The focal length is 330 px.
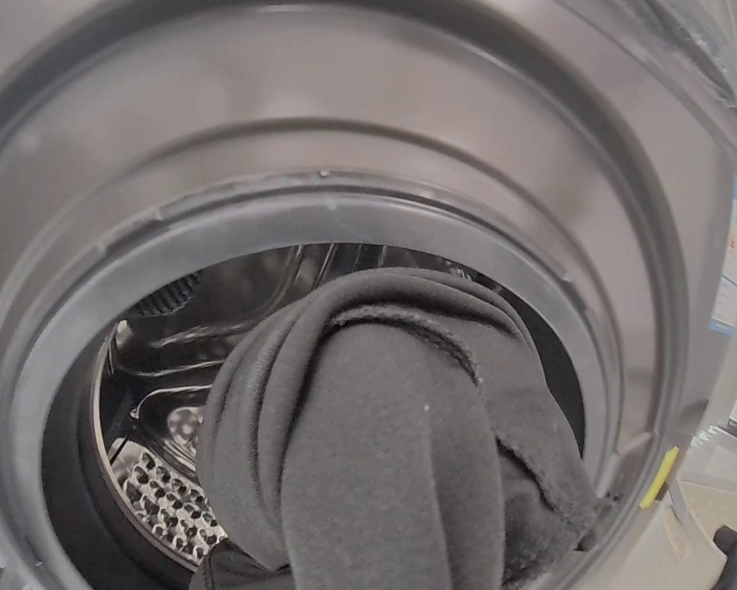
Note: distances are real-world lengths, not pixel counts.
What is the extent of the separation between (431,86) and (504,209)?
0.050 meters

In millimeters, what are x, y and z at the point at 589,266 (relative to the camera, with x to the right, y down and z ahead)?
(97, -16, 131)

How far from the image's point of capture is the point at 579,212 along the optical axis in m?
0.124

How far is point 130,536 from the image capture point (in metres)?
0.156

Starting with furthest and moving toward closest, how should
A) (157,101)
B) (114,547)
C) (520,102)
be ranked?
1. (114,547)
2. (520,102)
3. (157,101)

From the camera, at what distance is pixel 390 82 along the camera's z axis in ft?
0.331

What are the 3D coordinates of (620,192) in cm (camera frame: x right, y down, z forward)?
(11.0, -4.9, 12.4)

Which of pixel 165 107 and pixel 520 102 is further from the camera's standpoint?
pixel 520 102

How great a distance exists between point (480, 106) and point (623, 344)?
0.136 metres

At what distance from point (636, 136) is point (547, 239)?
0.068 m

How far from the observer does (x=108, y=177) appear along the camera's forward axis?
0.086m

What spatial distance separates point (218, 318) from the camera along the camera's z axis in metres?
0.382

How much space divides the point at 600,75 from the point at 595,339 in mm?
115

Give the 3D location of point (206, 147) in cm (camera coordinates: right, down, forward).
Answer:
(-4.8, -4.5, 9.2)

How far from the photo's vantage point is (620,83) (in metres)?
0.109

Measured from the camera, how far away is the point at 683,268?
0.454 ft

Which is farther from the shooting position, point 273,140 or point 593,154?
point 593,154

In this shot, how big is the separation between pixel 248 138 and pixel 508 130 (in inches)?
3.48

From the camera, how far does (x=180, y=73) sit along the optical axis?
86 mm

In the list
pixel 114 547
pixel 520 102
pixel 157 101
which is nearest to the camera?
pixel 157 101

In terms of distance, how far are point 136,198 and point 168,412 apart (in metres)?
0.399

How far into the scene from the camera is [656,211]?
12.8 cm

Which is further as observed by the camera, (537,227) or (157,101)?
(537,227)
